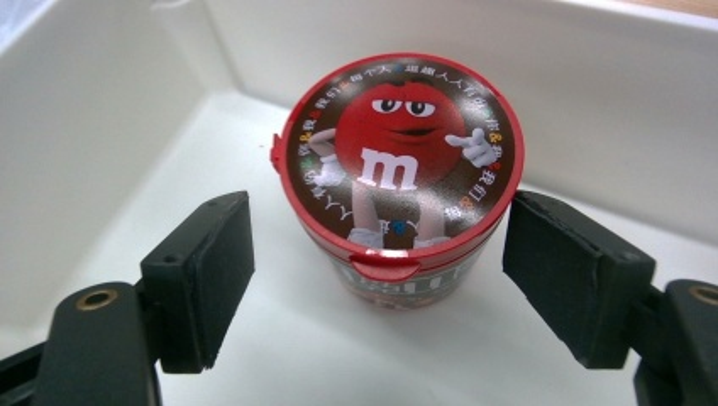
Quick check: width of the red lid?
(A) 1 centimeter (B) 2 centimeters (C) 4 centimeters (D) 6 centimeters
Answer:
(D) 6 centimeters
